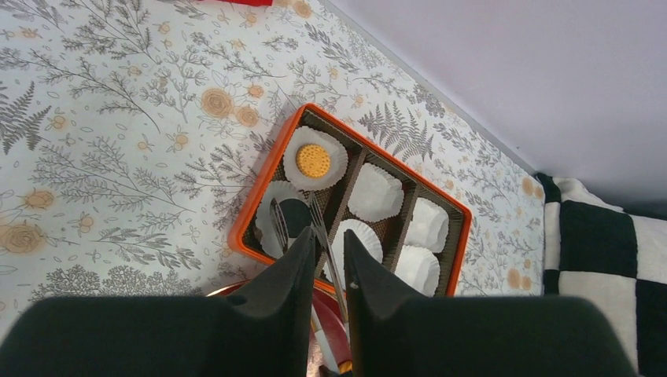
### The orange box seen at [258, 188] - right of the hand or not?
No

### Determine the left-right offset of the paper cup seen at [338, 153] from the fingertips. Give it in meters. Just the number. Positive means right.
0.007

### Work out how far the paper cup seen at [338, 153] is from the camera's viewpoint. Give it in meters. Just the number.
0.477

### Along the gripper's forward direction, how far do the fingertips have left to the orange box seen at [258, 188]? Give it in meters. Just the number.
0.171

